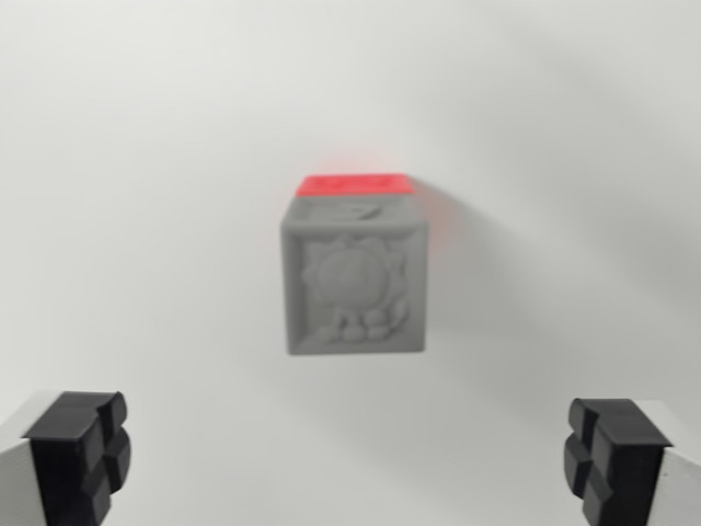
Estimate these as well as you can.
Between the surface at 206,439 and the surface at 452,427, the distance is 153 millimetres.
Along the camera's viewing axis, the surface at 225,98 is 288 millimetres out.
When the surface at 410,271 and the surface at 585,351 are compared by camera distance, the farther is the surface at 585,351.
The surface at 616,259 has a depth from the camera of 314 millimetres.
